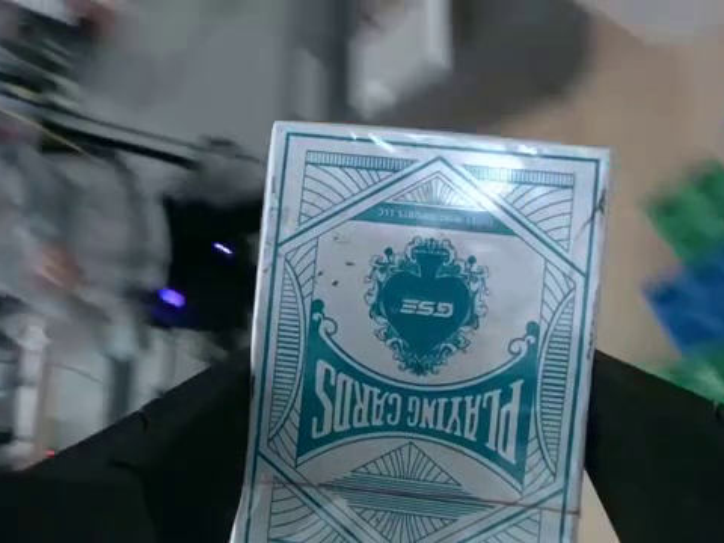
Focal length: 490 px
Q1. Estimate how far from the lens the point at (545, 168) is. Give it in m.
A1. ~0.085 metres

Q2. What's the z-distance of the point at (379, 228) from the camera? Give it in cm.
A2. ~8.6 centimetres

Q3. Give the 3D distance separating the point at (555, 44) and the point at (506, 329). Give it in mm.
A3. ~256 millimetres

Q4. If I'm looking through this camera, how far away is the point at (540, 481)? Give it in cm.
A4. ~8.3 centimetres

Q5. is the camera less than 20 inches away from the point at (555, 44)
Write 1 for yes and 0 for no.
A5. 1

